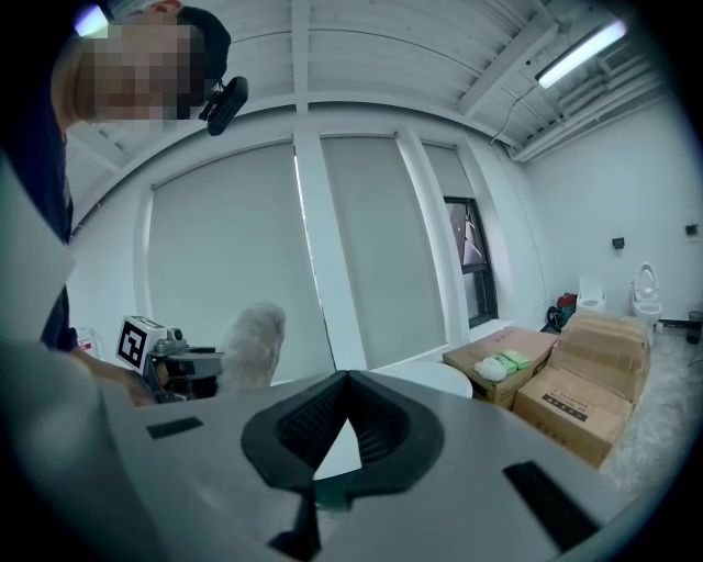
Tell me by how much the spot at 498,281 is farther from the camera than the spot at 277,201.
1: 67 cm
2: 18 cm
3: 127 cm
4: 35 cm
4
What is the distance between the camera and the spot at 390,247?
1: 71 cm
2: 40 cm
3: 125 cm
3
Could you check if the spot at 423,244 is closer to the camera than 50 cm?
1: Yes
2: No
2
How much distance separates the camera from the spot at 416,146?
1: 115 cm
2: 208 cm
1
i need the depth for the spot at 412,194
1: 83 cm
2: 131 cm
2
